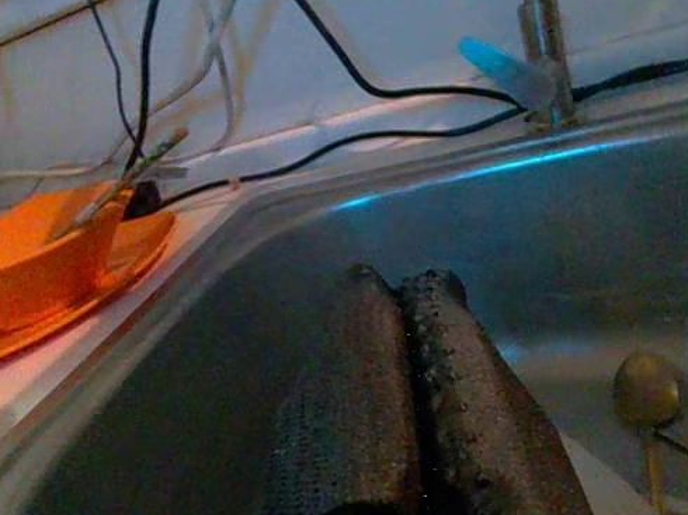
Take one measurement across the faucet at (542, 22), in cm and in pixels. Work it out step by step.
Actual size: about 2.5 cm
Edge pixels: (520, 25), (559, 20)
Size in the image = sqrt((559 - 520)^2 + (25 - 20)^2) = 39 px
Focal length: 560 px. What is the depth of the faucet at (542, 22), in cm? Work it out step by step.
Depth = focal length * actual size / size in the image = 560 * 2.5 / 39 = 35.9 cm
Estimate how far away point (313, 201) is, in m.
0.424
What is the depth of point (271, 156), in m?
0.501
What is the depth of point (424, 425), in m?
0.065
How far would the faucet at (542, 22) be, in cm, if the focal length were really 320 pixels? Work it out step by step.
Depth = focal length * actual size / size in the image = 320 * 2.5 / 39 = 20.5 cm
